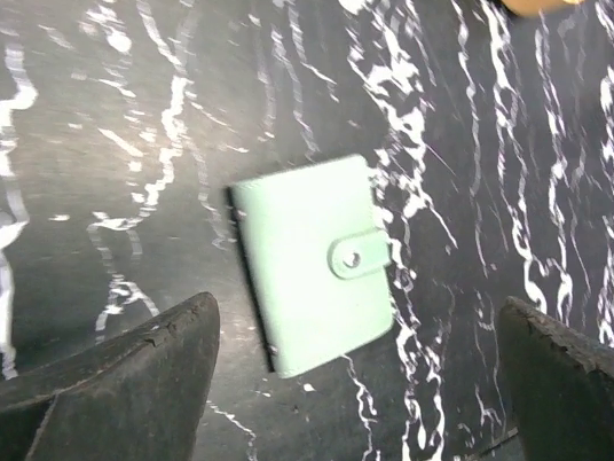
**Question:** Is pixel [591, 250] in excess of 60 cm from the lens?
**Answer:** no

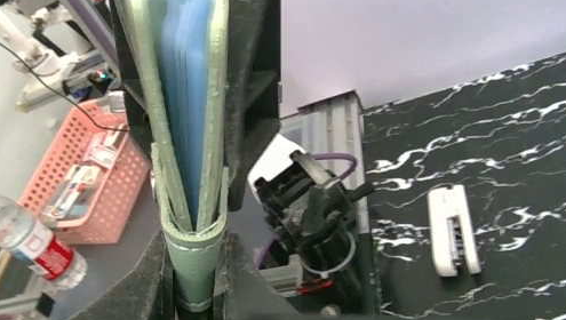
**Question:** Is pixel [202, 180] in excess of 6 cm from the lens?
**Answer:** yes

